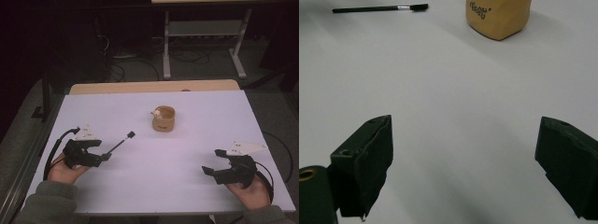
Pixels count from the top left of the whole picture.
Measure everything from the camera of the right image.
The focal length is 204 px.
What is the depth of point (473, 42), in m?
0.261
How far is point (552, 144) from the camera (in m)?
0.088
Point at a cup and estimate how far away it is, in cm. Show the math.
Position in the image: (499, 19)
Endpoints: (467, 20), (527, 20)
Apparent size = 527 − 467 = 60 px
Real size ≈ 7.6 cm
Distance = focal length × real size ÷ apparent size = 204 × 7.6 ÷ 60 = 25.8 cm
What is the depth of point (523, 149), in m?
0.169
